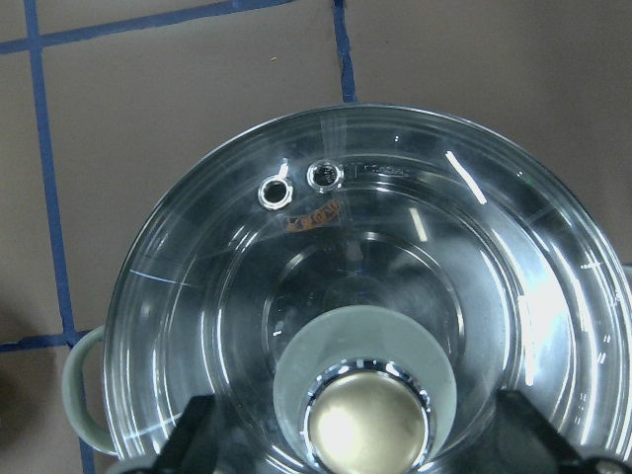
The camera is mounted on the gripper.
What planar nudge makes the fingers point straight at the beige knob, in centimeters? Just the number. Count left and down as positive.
-0.4, 0.0
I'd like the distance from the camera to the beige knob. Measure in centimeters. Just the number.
14.6
